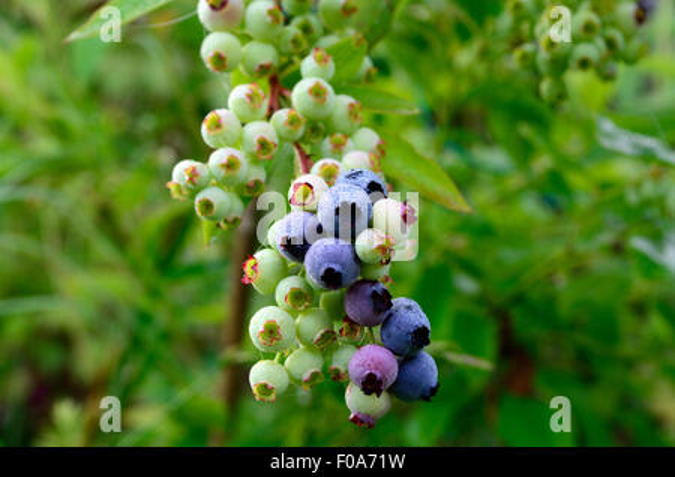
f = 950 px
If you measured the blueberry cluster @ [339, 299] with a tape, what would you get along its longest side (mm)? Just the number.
59
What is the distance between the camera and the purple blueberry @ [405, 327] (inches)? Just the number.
8.1
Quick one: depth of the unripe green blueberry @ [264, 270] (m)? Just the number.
0.219
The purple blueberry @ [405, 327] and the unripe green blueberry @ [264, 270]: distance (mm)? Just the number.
36
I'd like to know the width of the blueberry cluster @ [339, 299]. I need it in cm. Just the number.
3.6
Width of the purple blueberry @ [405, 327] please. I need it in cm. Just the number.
1.2
